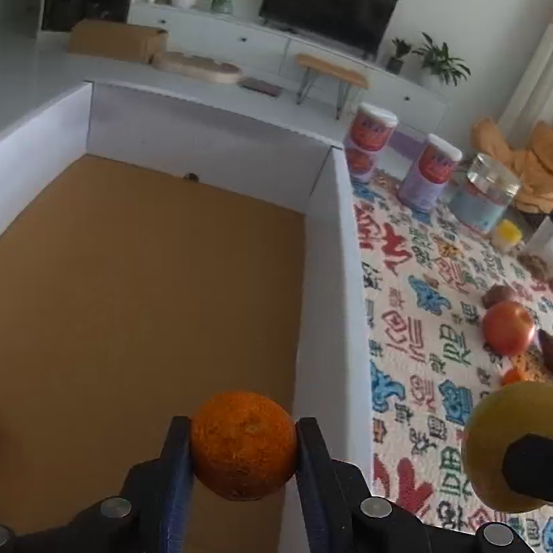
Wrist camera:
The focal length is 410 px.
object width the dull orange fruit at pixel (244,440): 0.03 m
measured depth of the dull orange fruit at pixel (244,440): 0.10 m
